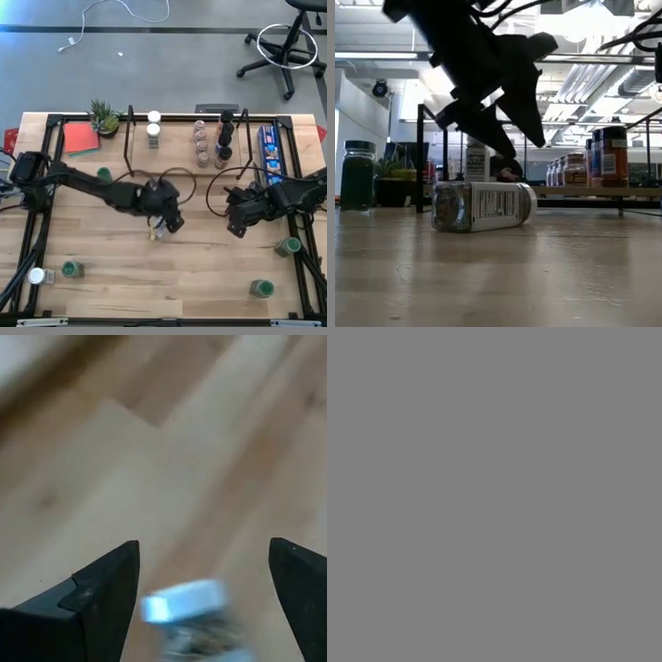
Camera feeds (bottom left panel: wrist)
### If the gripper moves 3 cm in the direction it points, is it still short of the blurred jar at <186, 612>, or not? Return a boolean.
True

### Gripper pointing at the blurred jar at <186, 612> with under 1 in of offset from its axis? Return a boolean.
False

